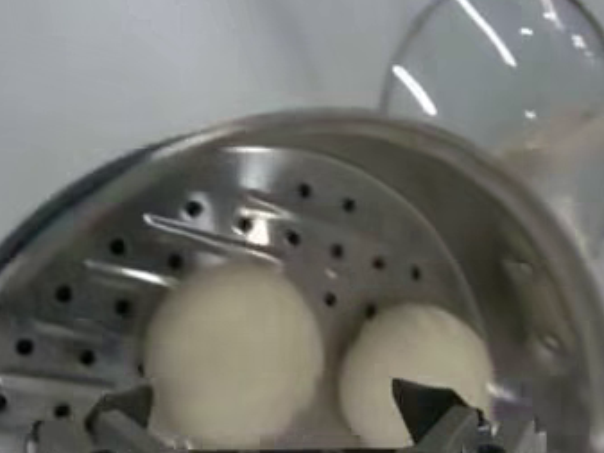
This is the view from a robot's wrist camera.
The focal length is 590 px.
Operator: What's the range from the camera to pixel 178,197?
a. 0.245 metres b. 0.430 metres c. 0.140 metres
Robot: a
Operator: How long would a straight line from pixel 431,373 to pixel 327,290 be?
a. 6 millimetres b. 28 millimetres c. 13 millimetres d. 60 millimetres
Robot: d
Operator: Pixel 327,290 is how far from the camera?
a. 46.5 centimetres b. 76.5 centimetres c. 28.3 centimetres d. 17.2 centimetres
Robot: c
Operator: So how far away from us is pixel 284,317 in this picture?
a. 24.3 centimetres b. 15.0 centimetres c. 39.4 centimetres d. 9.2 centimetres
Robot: a
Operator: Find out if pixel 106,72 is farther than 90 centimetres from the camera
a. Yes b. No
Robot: b
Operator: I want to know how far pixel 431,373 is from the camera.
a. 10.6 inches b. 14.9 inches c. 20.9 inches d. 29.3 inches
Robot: a
